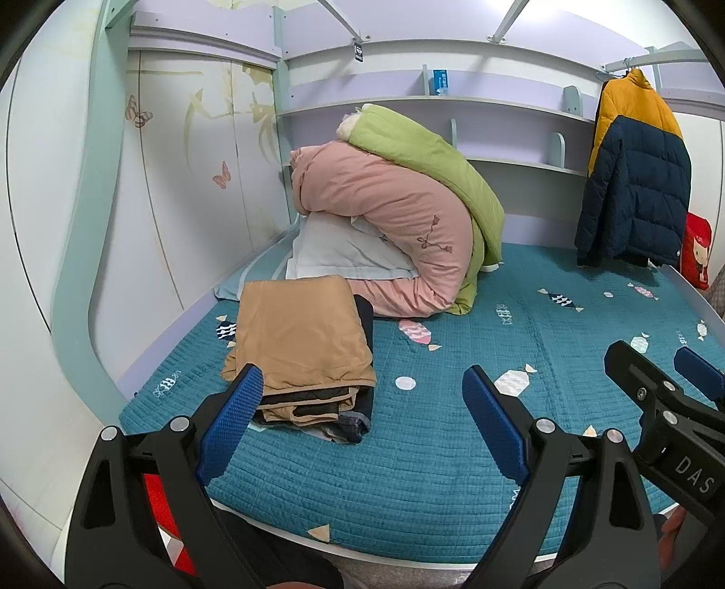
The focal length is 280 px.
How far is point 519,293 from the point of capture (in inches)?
32.15

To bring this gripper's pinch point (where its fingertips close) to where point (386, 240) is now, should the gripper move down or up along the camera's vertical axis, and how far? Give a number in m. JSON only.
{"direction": "up", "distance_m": 0.175}

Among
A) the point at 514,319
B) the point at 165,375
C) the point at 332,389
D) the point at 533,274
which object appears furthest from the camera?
the point at 533,274

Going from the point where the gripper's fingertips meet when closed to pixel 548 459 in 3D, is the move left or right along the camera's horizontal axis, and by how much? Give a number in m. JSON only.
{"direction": "right", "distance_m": 0.052}

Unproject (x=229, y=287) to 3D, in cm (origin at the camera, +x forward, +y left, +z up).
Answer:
(83.3, 43.5, 1.8)

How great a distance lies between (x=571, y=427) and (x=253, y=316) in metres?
0.670

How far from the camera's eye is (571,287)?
0.816m

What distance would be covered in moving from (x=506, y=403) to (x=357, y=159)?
69.4 centimetres

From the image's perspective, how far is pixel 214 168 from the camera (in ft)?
2.460

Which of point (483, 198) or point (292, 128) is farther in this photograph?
point (292, 128)

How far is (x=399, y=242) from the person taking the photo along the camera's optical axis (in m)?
0.701

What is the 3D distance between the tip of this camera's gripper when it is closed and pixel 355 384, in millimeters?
303

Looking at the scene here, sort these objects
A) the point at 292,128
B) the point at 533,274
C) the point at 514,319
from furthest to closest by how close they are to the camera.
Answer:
the point at 292,128 → the point at 533,274 → the point at 514,319

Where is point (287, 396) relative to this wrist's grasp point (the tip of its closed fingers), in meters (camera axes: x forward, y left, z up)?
(0.270, 0.118, -0.125)

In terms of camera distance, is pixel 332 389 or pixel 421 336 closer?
pixel 332 389

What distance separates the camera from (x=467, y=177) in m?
0.722

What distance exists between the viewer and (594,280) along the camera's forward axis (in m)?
0.838

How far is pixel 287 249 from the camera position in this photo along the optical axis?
0.982m

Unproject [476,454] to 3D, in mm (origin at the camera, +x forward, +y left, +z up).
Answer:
(396, -197, -279)

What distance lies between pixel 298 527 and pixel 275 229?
44.27 inches

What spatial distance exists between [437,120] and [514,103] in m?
0.331

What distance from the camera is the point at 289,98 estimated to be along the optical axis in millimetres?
1022

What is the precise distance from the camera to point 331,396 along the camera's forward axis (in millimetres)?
401

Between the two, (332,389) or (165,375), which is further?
(165,375)

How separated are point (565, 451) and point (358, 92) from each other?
128.2 centimetres

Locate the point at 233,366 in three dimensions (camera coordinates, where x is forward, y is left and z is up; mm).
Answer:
(461, 240, -135)

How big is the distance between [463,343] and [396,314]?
190mm
